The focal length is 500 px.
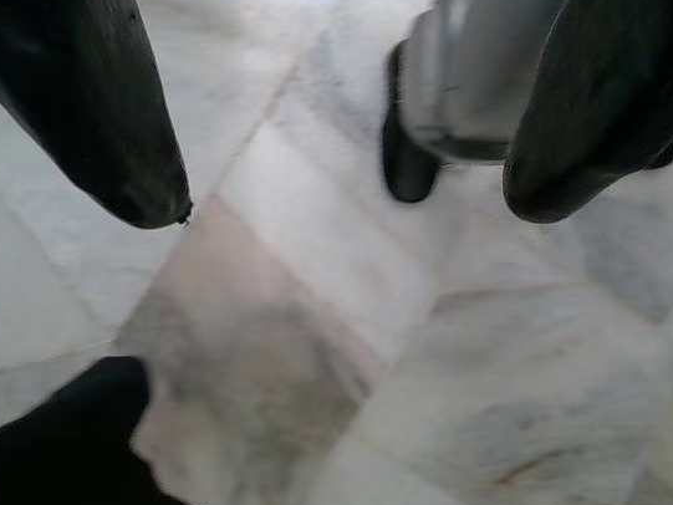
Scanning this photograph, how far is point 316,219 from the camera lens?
1.982ft

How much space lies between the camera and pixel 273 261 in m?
0.609

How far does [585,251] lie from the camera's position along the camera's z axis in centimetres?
59.6

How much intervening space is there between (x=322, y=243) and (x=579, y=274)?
0.308 m

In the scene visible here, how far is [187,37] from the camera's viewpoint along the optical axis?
1.952 ft

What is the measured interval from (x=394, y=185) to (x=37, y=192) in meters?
0.447

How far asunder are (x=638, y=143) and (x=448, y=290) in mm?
545

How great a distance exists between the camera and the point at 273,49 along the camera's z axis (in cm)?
59.3

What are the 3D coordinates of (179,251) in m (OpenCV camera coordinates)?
(-0.195, -0.001, 0.610)

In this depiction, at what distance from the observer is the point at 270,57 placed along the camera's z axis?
0.593 metres

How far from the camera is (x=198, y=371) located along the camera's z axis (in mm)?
612

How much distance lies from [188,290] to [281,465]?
0.809 ft

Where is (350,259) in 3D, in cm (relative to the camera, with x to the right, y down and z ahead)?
(1.6, 0.7, 60.6)

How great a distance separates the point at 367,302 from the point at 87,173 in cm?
54.7

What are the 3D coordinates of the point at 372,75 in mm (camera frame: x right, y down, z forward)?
(43, -212, 592)

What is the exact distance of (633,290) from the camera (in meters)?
0.596

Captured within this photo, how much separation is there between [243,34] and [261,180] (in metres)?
0.178

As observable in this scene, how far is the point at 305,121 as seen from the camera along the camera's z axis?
1.958 ft
